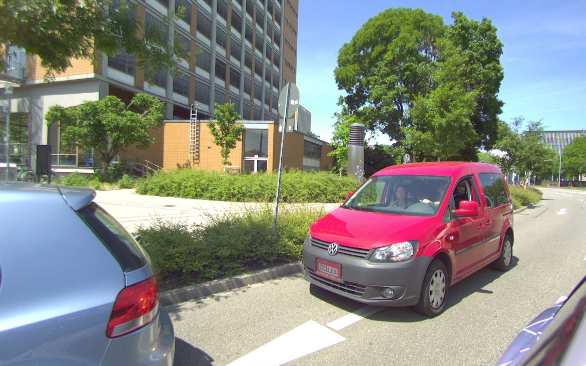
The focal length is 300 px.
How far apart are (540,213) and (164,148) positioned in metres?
24.9

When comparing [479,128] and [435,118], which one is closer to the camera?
[435,118]

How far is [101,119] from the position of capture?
19.0m

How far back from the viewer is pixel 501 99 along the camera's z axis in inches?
1087

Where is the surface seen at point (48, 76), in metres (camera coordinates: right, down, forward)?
(-3.28, -1.35, 4.13)

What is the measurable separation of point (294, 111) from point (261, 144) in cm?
2177

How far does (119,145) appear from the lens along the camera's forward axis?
2158 centimetres

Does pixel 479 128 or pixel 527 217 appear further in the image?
pixel 479 128

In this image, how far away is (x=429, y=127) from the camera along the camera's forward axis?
10905 millimetres

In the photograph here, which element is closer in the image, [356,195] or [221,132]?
[356,195]

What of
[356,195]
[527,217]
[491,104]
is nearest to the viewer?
[356,195]

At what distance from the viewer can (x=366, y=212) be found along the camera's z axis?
402cm

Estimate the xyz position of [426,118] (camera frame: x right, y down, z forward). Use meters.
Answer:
(4.68, -1.99, 10.32)

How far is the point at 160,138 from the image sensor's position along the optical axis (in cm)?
2469

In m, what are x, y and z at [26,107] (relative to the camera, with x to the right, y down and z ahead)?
(-21.36, -5.66, 24.66)

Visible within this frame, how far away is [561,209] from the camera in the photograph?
17123 mm

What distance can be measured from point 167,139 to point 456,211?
79.6 feet

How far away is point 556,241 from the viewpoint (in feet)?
25.4

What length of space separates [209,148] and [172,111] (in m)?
8.22

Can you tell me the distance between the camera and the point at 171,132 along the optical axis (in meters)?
24.4

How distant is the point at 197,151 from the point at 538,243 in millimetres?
21572

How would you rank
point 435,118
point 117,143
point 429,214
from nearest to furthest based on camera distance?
point 429,214 → point 435,118 → point 117,143

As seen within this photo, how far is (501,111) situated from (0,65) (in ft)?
111
